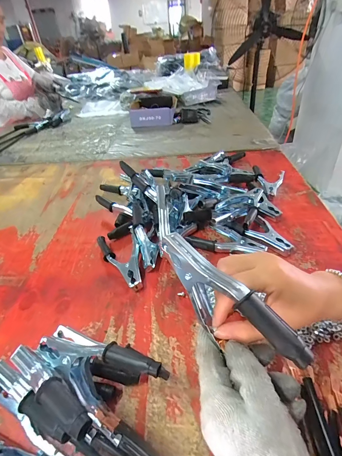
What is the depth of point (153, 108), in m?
1.19
